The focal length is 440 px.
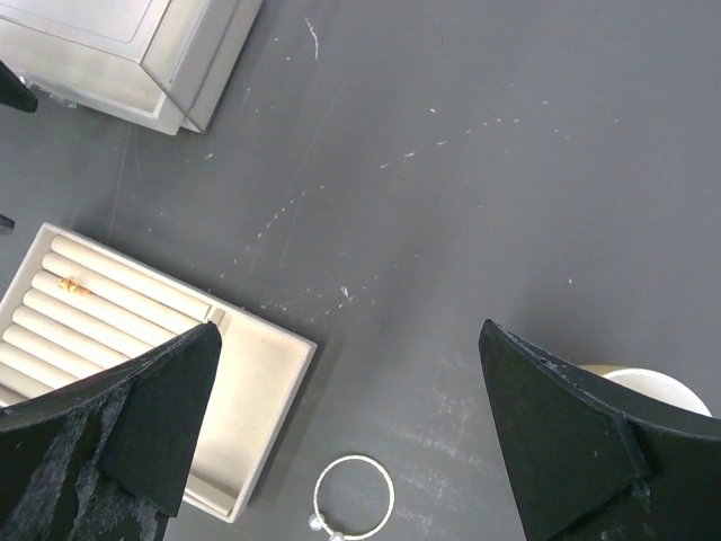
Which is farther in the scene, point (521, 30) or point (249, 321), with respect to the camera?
point (521, 30)

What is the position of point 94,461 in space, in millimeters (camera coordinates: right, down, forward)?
(-48, 33, 78)

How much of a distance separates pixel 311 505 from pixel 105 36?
0.343 metres

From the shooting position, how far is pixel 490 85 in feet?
1.176

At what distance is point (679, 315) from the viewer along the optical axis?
0.326 metres

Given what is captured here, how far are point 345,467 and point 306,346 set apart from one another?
0.096m

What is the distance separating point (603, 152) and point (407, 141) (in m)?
0.155

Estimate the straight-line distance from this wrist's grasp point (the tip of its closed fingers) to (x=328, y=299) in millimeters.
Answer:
194

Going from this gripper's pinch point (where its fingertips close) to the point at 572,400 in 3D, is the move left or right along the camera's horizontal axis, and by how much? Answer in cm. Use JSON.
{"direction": "right", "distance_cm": 4.6}

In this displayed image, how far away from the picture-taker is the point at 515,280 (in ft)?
1.102

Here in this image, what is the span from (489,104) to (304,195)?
167 mm

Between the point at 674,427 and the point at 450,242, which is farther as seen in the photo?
the point at 450,242

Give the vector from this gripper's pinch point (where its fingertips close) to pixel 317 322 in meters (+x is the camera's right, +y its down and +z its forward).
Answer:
(-0.029, 0.017, 0.191)

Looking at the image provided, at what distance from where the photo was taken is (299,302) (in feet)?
1.124

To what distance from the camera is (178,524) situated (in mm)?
324

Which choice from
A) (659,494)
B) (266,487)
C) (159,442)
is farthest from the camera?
(266,487)

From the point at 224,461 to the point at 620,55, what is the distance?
1.464 ft

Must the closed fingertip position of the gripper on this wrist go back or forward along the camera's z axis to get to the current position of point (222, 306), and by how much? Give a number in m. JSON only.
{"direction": "forward", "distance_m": 0.169}

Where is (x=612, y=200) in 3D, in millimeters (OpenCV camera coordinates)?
(196, -58, 340)

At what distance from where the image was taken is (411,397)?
1.077ft

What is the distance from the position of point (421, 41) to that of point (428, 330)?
24.0 centimetres

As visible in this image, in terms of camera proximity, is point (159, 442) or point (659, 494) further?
point (159, 442)

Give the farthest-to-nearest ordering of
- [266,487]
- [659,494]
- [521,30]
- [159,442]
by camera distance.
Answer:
[521,30] > [266,487] > [159,442] > [659,494]

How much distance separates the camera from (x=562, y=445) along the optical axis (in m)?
0.092

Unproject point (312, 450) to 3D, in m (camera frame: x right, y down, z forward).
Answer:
(-0.035, 0.131, 0.327)

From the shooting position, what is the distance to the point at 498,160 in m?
0.349

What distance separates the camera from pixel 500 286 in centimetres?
33.6
